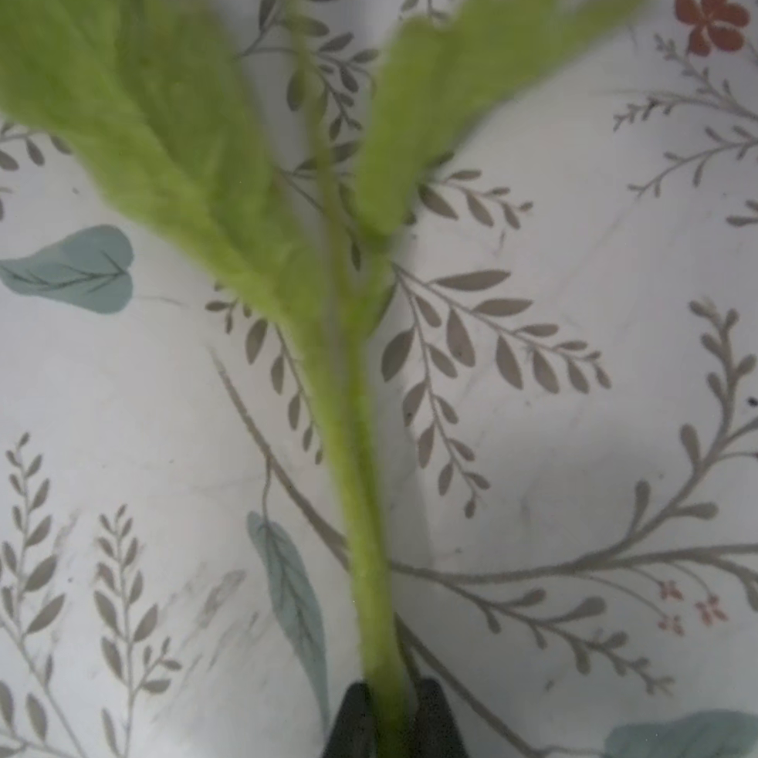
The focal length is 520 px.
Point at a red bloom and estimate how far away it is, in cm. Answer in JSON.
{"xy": [717, 17], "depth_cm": 10.7}
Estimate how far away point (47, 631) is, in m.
0.10
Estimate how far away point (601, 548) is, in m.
0.10
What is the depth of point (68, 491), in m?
0.11
